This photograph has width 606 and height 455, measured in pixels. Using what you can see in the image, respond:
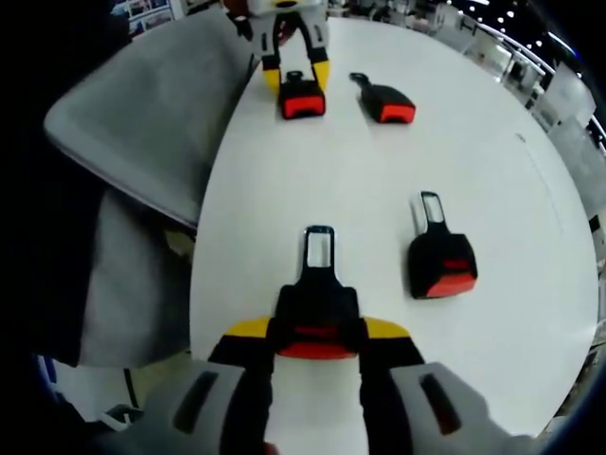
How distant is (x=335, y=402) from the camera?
0.102 m

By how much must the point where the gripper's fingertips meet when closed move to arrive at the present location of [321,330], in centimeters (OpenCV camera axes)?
(0.3, -0.7, -2.2)

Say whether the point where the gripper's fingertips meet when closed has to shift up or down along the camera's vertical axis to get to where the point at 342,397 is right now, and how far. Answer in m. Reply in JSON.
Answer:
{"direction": "down", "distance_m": 0.053}

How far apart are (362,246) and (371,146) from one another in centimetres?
10.9

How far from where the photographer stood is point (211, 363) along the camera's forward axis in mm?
57

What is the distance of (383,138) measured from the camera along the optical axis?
19.0 cm

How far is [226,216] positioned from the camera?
16.0 centimetres

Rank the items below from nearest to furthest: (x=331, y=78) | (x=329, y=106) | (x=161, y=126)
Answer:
(x=161, y=126), (x=329, y=106), (x=331, y=78)

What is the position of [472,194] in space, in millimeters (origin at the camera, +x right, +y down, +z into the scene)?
(178, -41, 162)

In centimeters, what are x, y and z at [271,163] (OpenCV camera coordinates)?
(-3.6, -6.6, 18.0)

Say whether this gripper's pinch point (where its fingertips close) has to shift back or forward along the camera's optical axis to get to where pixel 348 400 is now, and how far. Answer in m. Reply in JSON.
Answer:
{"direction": "back", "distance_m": 0.023}

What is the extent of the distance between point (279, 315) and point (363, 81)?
32.9cm

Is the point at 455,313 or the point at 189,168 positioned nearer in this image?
the point at 455,313

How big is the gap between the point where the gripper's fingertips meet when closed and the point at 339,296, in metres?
0.027

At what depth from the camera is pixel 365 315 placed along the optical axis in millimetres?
127

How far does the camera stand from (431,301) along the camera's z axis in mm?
126

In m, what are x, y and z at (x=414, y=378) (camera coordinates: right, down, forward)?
(0.037, 0.052, 0.050)

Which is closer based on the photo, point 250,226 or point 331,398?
point 331,398

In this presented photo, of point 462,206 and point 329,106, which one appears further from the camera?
point 329,106

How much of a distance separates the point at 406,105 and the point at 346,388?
0.275 m

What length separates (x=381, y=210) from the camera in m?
0.157

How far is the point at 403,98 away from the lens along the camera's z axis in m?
0.182

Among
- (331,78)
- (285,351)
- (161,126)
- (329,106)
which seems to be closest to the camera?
(285,351)

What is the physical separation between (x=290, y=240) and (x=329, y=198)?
48 mm

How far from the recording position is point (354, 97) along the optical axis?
0.742 ft

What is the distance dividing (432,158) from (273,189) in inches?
6.77

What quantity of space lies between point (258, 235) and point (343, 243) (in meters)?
0.065
